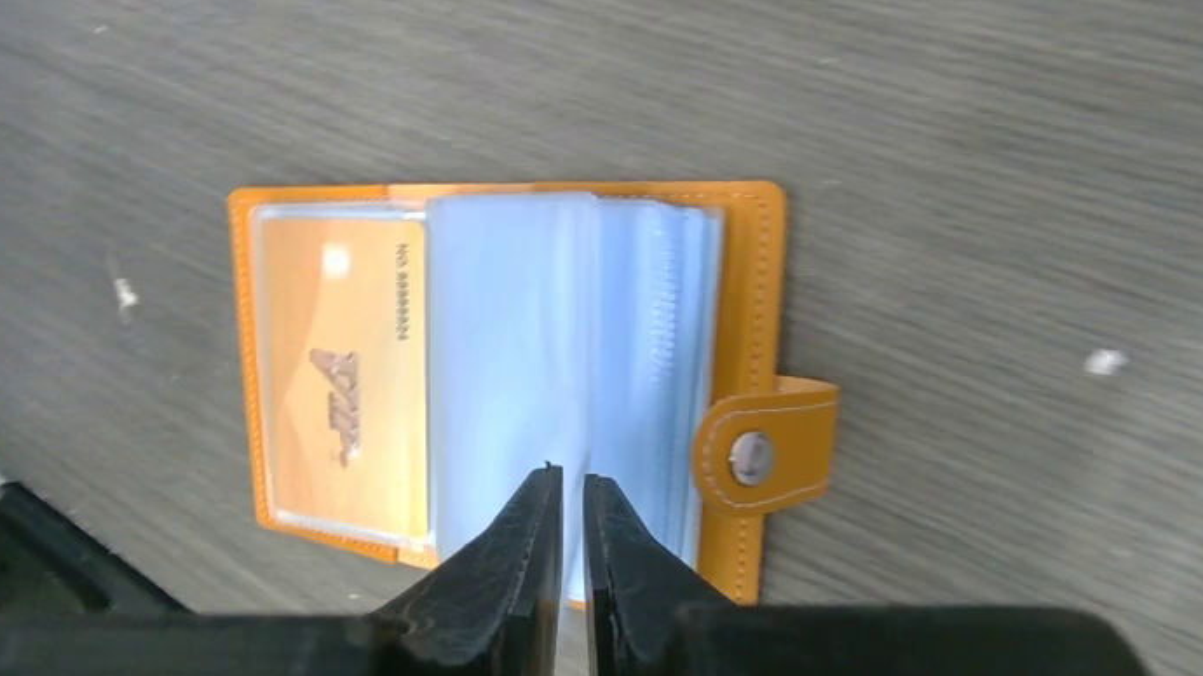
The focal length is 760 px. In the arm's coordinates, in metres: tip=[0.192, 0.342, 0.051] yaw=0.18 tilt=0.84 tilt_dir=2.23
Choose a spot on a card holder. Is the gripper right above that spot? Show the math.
Card holder: at (754, 403)
Where the gripper would land: (637, 455)
Gap right in the picture ≈ 0.033 m
Gap up in the picture ≈ 0.018 m
Picture right, in the arm's axes = (cos(yaw), sin(yaw)) = (cos(0.18), sin(0.18)) = (0.984, 0.179)
Picture up, in the arm's axes = (-sin(yaw), cos(yaw)) = (-0.179, 0.984)
Move = gap right × picture right + gap up × picture up = 0.033 × (0.984, 0.179) + 0.018 × (-0.179, 0.984) = (0.029, 0.024) m
New position = tip + move = (0.192, 0.342) + (0.029, 0.024) = (0.221, 0.366) m
Length of the move = √(0.029² + 0.024²) = 0.038 m
Lined up (within 0.02 m)? 0.038 ≥ 0.02, so no
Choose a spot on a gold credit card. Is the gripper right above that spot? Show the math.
Gold credit card: at (339, 260)
Where the gripper would land: (637, 455)
Gap right in the picture ≈ -0.082 m
Gap up in the picture ≈ 0.046 m
Picture right, in the arm's axes = (cos(yaw), sin(yaw)) = (cos(0.18), sin(0.18)) = (0.984, 0.179)
Picture up, in the arm's axes = (-sin(yaw), cos(yaw)) = (-0.179, 0.984)
Move = gap right × picture right + gap up × picture up = -0.082 × (0.984, 0.179) + 0.046 × (-0.179, 0.984) = (-0.089, 0.031) m
New position = tip + move = (0.192, 0.342) + (-0.089, 0.031) = (0.103, 0.373) m
Length of the move = √((-0.089)² + 0.031²) = 0.094 m
Lined up (within 0.02 m)? 0.094 ≥ 0.02, so no
